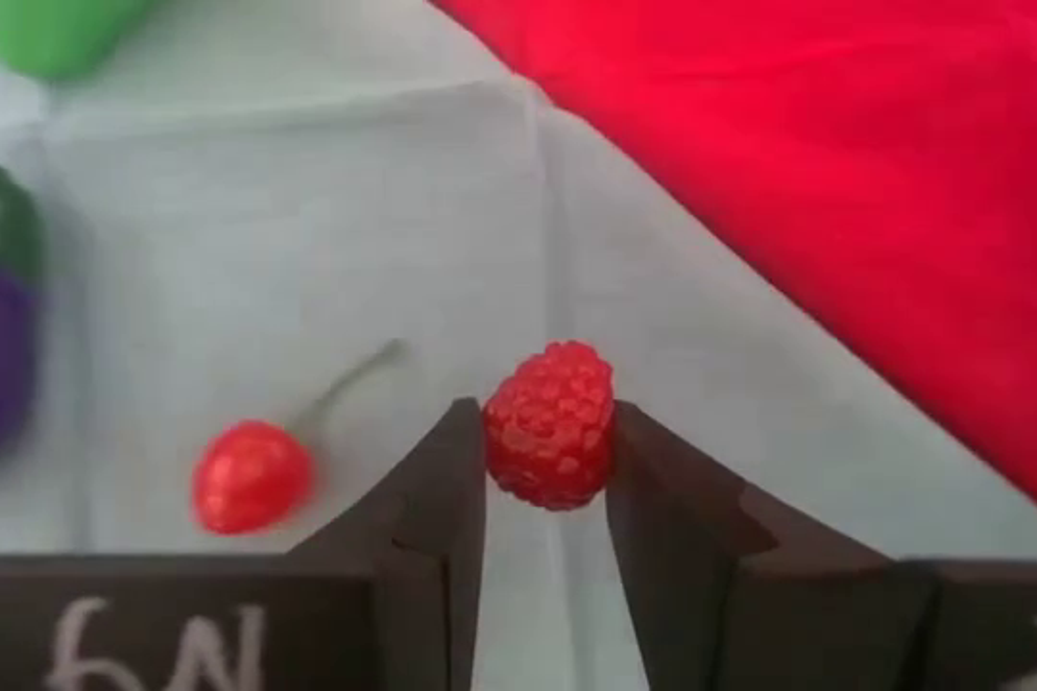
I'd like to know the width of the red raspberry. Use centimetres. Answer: About 2.0 cm
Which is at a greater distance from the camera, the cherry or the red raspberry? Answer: The cherry
